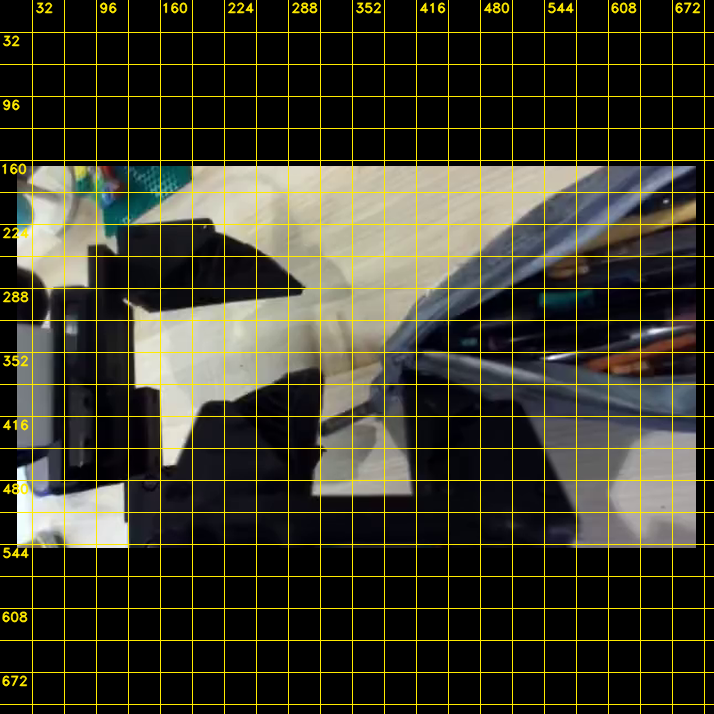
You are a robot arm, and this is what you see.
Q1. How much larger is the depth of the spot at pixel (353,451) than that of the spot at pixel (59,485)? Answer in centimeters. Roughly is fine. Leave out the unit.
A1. 11

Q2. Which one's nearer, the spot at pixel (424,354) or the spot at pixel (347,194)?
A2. spot at pixel (424,354)

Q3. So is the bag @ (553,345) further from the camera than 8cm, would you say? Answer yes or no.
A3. Yes.

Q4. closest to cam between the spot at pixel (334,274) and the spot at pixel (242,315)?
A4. spot at pixel (334,274)

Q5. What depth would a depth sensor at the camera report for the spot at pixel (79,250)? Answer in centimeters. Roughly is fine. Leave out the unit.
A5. 52

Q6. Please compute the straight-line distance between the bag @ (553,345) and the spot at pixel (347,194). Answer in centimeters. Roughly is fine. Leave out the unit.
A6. 19

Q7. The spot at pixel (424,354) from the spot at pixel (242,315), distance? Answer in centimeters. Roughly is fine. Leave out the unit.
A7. 21

